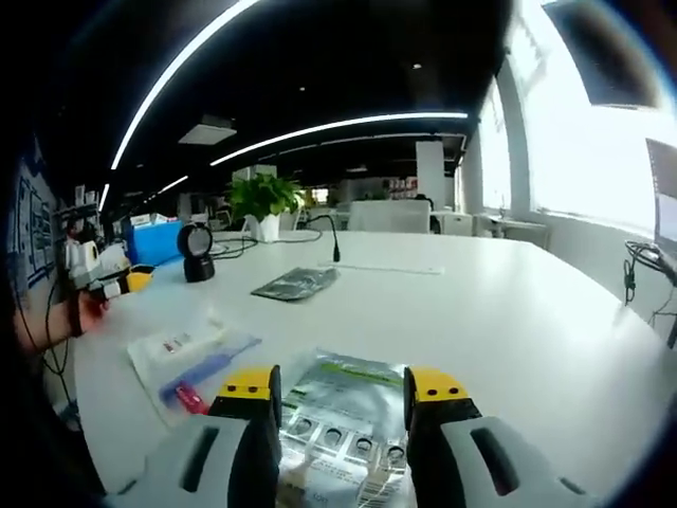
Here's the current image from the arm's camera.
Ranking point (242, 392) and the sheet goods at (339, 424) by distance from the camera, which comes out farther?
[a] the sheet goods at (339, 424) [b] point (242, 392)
[a]
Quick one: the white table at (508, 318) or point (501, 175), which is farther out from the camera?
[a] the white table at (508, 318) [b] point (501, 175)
[b]
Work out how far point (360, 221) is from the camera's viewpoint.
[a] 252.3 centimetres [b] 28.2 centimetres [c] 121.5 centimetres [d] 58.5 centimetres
[c]
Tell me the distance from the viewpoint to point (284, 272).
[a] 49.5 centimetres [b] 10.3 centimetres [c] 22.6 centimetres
[a]
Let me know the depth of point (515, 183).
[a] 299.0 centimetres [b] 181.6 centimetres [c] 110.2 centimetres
[b]
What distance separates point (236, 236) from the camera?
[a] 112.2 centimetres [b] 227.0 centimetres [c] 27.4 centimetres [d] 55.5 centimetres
[a]
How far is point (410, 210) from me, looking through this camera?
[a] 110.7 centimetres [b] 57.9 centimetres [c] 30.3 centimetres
[a]
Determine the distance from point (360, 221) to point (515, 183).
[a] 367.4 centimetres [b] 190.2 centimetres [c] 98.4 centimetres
[b]
